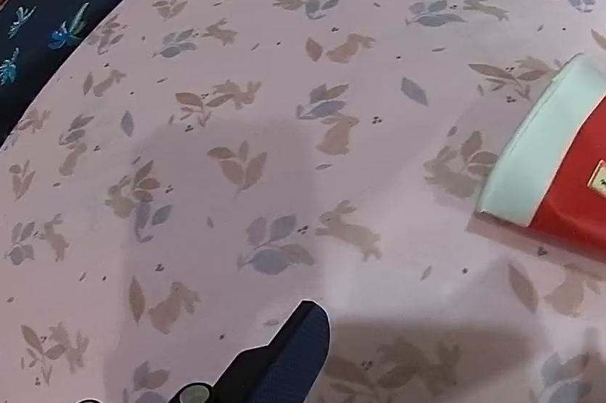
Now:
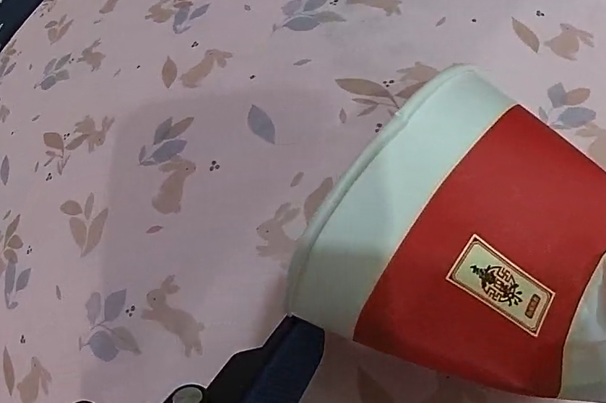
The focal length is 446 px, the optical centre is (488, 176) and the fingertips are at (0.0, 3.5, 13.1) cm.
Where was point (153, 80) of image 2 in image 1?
[298, 54]
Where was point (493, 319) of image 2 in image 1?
out of view
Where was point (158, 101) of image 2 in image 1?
[307, 71]
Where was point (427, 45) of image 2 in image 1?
[532, 44]
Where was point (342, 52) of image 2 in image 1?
[469, 45]
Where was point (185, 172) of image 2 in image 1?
[348, 124]
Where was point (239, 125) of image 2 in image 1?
[394, 92]
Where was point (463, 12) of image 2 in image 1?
[554, 22]
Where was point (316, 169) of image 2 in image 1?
[466, 124]
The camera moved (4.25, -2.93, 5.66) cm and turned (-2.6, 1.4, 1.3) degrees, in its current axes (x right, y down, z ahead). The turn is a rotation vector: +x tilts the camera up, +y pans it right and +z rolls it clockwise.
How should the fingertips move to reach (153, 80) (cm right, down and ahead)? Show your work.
Same point in image 1: (298, 54)
Lens distortion: too large to triangulate
Estimated depth ≈ 15.6 cm
Right of the camera ≈ -15.1 cm
Down from the camera ≈ -4.3 cm
From the fingertips = (right, down, depth) − fingertips = (-15.1, -4.3, 15.6) − (0.0, 3.5, 13.1) = (-15.1, -7.8, 2.5) cm
Between the fingers? no
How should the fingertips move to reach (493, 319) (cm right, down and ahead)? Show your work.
Same point in image 1: out of view, so can't triangulate
Estimated depth ≈ 10.2 cm
Right of the camera = (x − centre x) × depth ÷ focal length = (493 − 488) × 10.2 ÷ 446 = 0.1 cm
Down from the camera = (y − centre y) × depth ÷ focal length = (319 − 176) × 10.2 ÷ 446 = 3.3 cm
From the fingertips = (right, down, depth) − fingertips = (0.1, 3.3, 10.2) − (0.0, 3.5, 13.1) = (0.1, -0.2, -2.9) cm
Between the fingers? maybe
